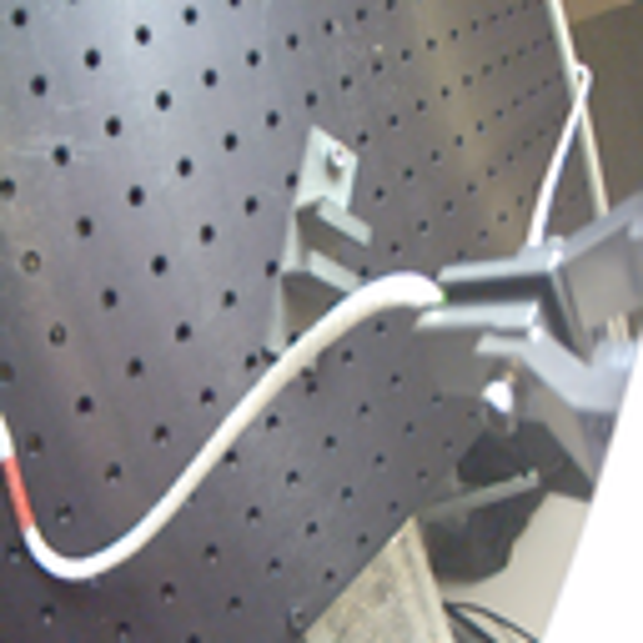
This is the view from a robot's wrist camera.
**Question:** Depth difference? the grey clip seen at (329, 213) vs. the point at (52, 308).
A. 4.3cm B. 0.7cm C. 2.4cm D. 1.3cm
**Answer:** A. 4.3cm

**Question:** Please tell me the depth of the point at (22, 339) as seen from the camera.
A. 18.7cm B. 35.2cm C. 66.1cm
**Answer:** A. 18.7cm

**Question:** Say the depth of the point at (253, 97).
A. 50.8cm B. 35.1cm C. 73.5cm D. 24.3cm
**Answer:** D. 24.3cm

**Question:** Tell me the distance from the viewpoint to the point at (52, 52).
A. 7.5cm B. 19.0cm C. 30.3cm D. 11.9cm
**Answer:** B. 19.0cm

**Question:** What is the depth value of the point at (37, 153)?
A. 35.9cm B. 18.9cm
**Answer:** B. 18.9cm

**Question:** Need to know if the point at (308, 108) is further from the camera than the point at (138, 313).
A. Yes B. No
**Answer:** A. Yes

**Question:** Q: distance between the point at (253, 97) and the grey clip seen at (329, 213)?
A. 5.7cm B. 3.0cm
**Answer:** A. 5.7cm

